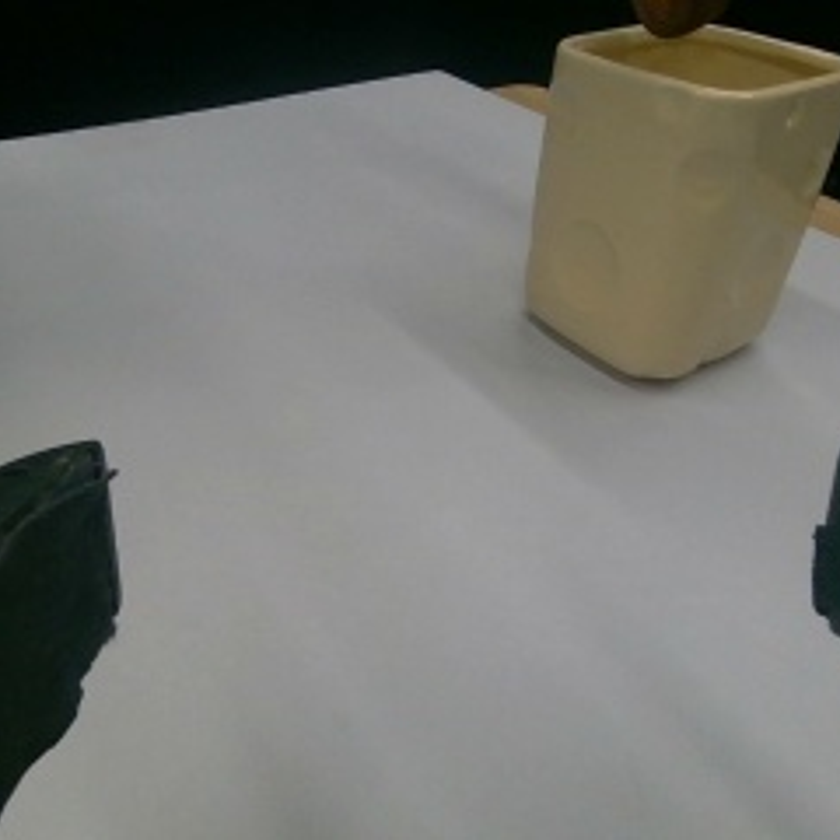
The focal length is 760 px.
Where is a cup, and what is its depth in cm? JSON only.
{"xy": [698, 117], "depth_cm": 22.6}
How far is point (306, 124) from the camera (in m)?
0.519
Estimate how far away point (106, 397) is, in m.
0.283
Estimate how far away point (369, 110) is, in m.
0.545
